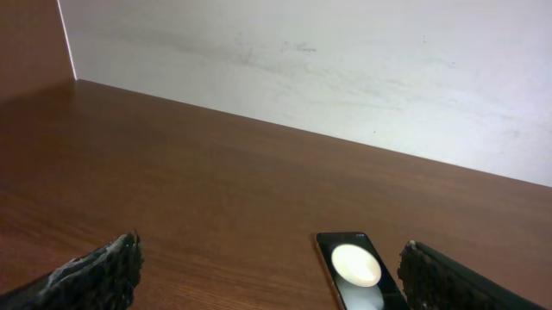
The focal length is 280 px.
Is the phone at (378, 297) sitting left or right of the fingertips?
Should be right.

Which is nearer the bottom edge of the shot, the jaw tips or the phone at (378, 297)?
The phone at (378, 297) is closer to the bottom edge than the jaw tips.

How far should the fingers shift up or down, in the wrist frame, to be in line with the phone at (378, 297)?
7.3in down in the wrist view.

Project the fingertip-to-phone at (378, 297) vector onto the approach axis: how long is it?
Around 4.8in to go.

